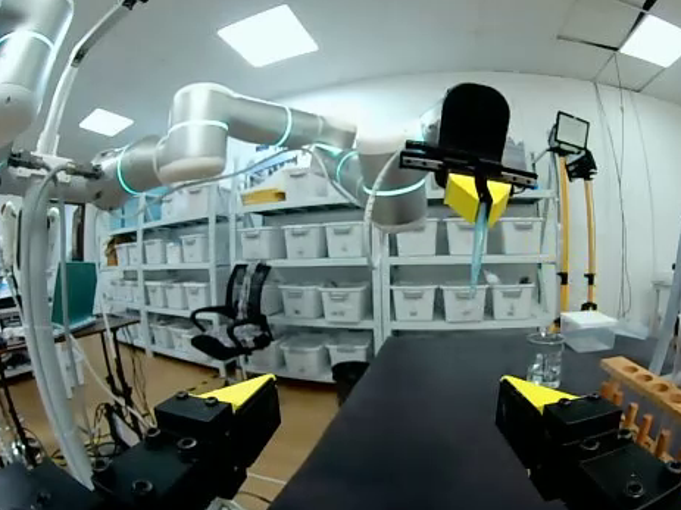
Operator: What's the distance from my viewpoint to the spot at [614, 327] (m)?
Robot: 0.45
Operator: How far do you reckon the spot at [614, 327] is from the spot at [416, 388] (m)?
Robot: 0.46
Operator: Can you tell how far the spot at [640, 246] is from the camera (m)?
Robot: 1.73
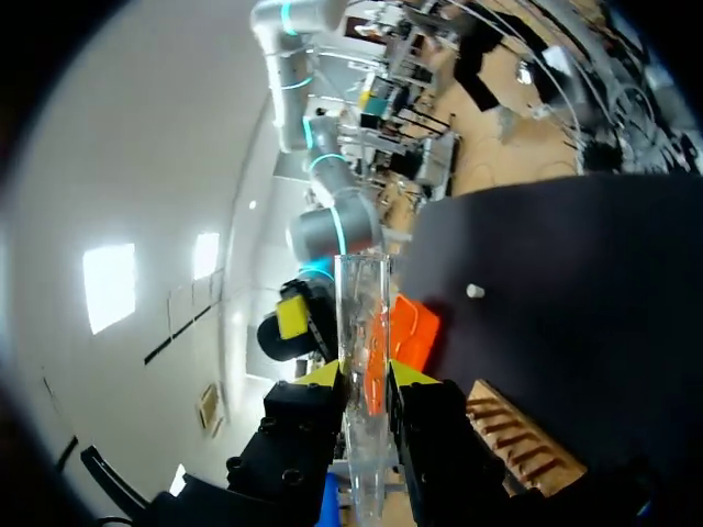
Operator: What's the distance from my viewpoint to the spot at [392, 150] (m)?
Robot: 2.23
Operator: How far do you reckon the spot at [392, 150] is from the spot at [270, 323] (m)?
Robot: 2.43
Operator: Can you tell how far the spot at [270, 323] is from the camera (m)?
Robot: 0.28
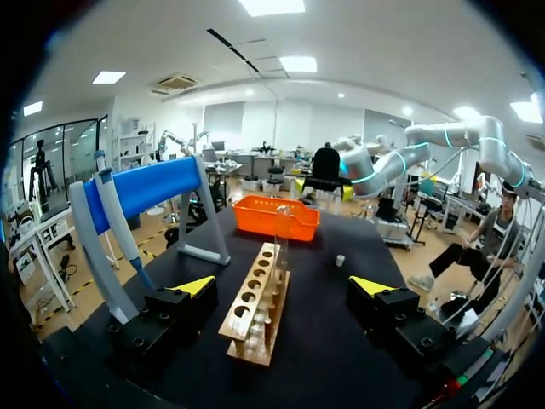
Operator: What's the distance from my viewpoint to the spot at [162, 139] (m)?
Robot: 2.16
Operator: How far do you reckon the spot at [326, 263] is from the rack at [255, 302] (m)?
Robot: 0.29
Operator: Can you tell how far the rack at [255, 302] is from the camera (m)?
Robot: 0.24
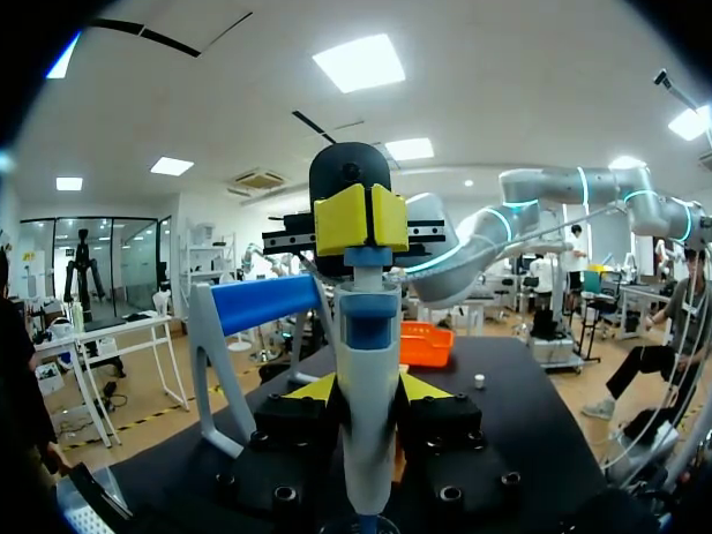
Operator: What's the distance from my viewpoint to the spot at [532, 135] (m)?
Robot: 2.16
Operator: How far do you reckon the pipette at [368, 443] is from the spot at [458, 365] (m)?
Robot: 0.61
Operator: Can you tell how far the spot at [312, 134] is from the camera (m)?
Robot: 2.68
